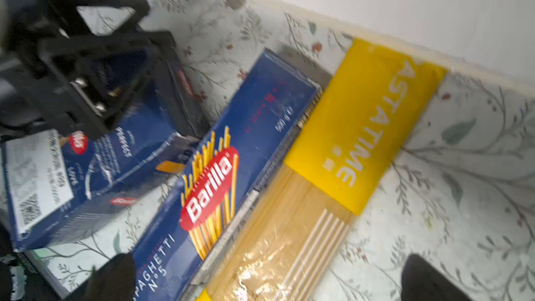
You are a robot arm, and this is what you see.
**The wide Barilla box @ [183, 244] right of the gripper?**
no

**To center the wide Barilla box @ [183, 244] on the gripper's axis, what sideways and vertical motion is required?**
The gripper should go 7 centimetres left and 12 centimetres down.

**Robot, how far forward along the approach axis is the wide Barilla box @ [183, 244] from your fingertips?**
Still 11 centimetres.

